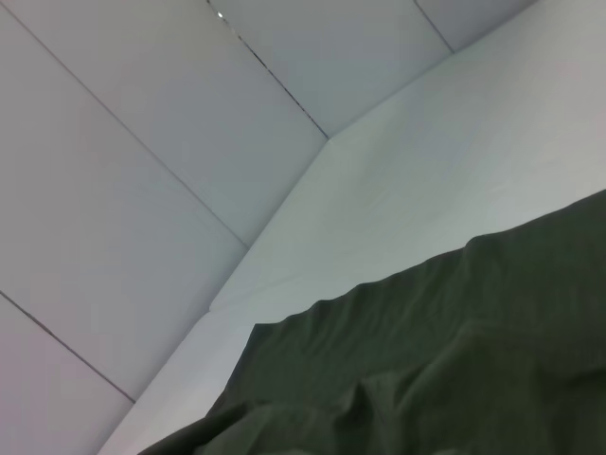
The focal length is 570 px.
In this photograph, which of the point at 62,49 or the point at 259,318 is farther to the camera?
the point at 62,49

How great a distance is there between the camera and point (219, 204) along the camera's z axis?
121.3 cm

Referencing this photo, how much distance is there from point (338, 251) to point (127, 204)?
1.604ft

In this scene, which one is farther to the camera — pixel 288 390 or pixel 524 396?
pixel 288 390

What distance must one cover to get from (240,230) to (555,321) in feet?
2.938

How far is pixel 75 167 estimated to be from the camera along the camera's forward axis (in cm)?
105.0

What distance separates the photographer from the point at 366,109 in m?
1.331

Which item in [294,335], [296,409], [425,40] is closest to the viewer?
[296,409]

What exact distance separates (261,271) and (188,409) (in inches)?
11.93

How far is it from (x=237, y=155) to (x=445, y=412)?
962 mm

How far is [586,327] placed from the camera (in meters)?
0.364

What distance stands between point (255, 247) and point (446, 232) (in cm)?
63.1

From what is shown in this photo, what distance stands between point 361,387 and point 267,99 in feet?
3.246

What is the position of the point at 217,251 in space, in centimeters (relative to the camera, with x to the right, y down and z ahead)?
(-18.8, 4.3, 118.0)

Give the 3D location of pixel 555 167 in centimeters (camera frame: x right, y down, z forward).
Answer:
(23.2, -5.9, 54.4)

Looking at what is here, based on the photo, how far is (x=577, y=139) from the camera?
55.3cm

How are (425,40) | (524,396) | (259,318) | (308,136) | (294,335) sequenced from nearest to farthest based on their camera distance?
(524,396) < (294,335) < (259,318) < (425,40) < (308,136)

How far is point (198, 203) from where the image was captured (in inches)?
46.63

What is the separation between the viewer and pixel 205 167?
3.990 ft

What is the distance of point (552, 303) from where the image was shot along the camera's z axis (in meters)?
0.403

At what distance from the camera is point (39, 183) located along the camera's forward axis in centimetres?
100.4

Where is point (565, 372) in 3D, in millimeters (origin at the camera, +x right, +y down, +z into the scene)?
(153, 84, 346)
